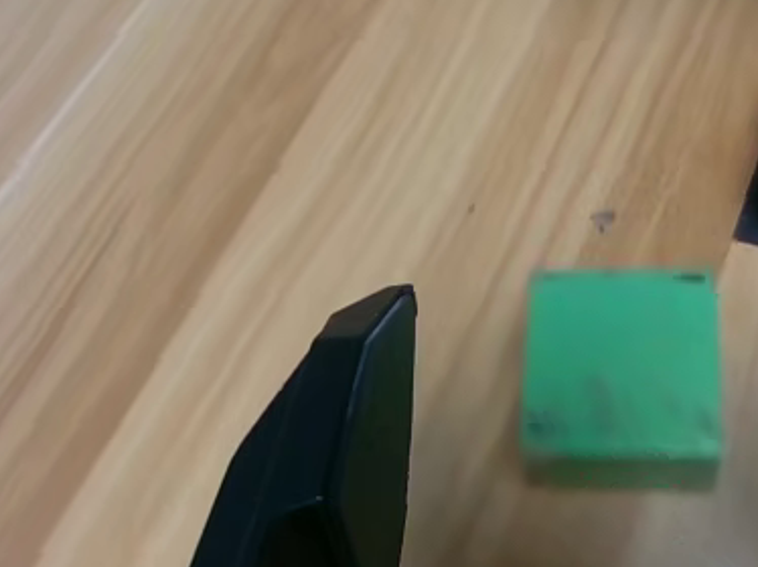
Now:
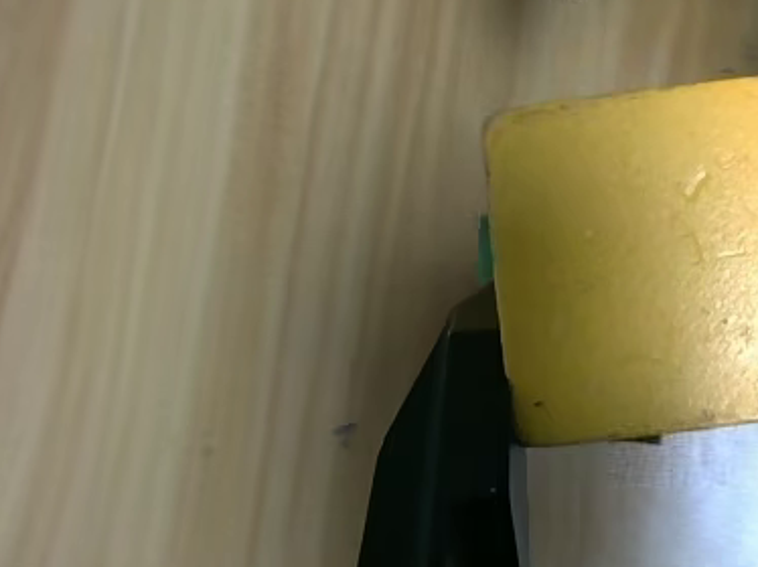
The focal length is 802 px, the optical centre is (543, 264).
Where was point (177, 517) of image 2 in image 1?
[428, 256]
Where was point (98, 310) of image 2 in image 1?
[412, 83]
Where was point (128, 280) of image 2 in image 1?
[444, 65]
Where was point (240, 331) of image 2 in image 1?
[528, 120]
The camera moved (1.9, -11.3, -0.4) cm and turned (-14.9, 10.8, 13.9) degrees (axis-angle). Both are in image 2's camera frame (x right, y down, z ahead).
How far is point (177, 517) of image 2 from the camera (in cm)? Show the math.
Match in image 1: (428, 256)
Lens distortion: small
With the camera's turn undone = (428, 256) rotated by (14.9, -10.8, -13.9) degrees = (236, 88)
Shift in y = 88 - 517 = -429 px
Pixels from centre = 88 - 264 = -176 px
Depth = (focal length × move down - pixels from centre × move ahead) / shift = (802 × (-11.3) - (-176) × (-0.4)) / (-429) = (-9062.6 - 70.4) / (-429) = -9133 / (-429) = 21.3 cm
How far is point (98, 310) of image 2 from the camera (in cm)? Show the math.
Match in image 1: (412, 83)
Lens distortion: small
With the camera's turn undone = (412, 83) rotated by (14.9, -10.8, -13.9) degrees = (154, -108)
Shift in y = -108 - 310 = -418 px
Pixels from centre = -108 - 264 = -372 px
Depth = (focal length × move down - pixels from centre × move ahead) / shift = (802 × (-11.3) - (-372) × (-0.4)) / (-418) = (-9062.6 - 148.8) / (-418) = -9211.4 / (-418) = 22.0 cm
